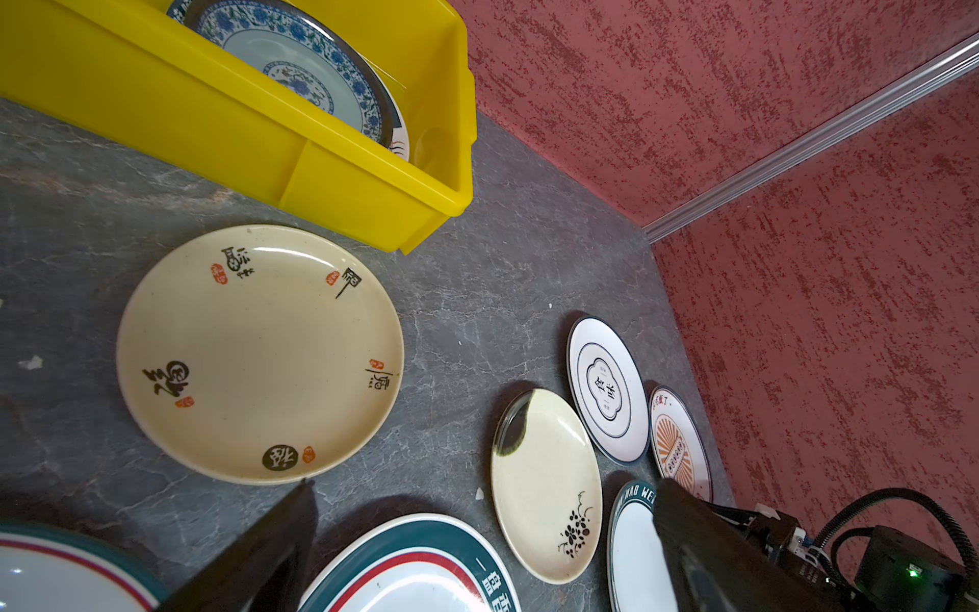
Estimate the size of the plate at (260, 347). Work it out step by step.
True span ≈ 14.6 cm
Edge pixels: (260, 225), (260, 483)
Apparent span = 483 - 225 = 258 px
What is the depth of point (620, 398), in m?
0.48
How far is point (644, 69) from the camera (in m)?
0.52
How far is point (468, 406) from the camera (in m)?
0.31
